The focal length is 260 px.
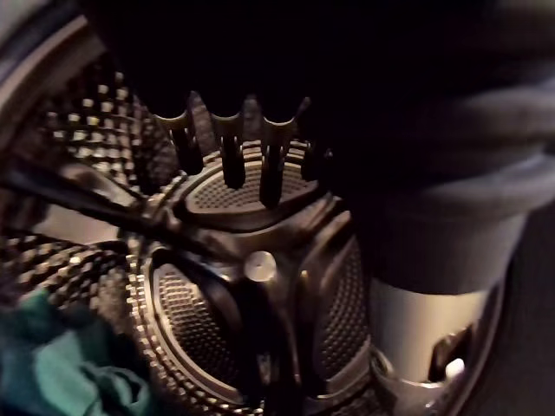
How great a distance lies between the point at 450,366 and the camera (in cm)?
11.1

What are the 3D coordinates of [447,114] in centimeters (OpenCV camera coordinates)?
(3.9, -2.4, 6.2)

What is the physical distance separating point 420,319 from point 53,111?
0.31m

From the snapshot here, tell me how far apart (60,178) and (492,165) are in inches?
12.44

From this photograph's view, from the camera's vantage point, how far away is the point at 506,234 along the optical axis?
0.271ft

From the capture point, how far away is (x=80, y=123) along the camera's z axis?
24.0cm

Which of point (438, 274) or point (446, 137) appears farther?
point (438, 274)

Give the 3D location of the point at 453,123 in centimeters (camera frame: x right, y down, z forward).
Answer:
(4.0, -2.2, 6.2)

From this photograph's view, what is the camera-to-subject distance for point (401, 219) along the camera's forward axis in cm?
8.5

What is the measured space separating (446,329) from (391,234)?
0.05 metres

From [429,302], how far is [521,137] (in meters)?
0.06

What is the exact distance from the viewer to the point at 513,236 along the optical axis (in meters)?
0.09

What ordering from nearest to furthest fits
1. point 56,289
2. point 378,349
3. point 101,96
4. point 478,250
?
point 478,250
point 378,349
point 101,96
point 56,289

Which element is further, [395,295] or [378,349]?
[378,349]

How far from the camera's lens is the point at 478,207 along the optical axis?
0.07 m

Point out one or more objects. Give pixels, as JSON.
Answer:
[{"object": "teal garment", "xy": [52, 373]}]

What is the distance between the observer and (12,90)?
17.3 cm

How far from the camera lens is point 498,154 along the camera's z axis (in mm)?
67
